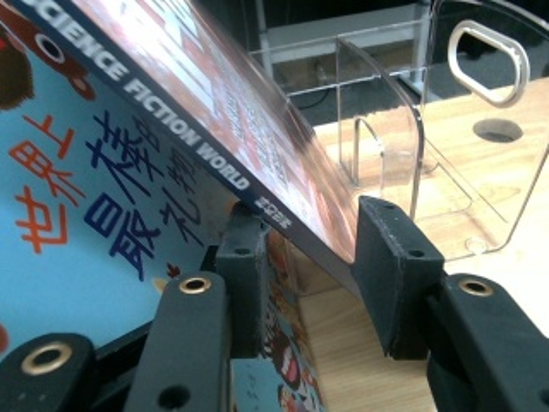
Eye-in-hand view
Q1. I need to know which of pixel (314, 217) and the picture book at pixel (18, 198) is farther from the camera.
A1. pixel (314, 217)

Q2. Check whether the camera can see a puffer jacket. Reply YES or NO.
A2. NO

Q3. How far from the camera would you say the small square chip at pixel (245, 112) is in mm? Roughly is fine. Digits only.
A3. not found

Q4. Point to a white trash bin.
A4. not in this picture

